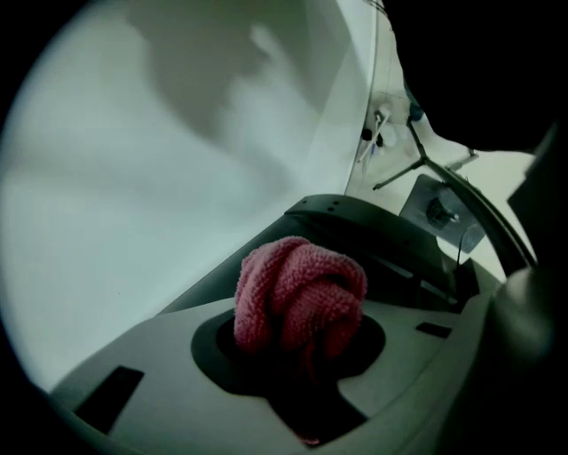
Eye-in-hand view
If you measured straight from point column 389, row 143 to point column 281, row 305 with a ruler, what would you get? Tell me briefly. Around 1.371 m, point to point.
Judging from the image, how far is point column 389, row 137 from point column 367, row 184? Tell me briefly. My estimate is 0.535 m.
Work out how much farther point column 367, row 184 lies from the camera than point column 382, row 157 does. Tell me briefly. About 0.283 m further away.
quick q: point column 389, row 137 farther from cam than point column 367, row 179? no
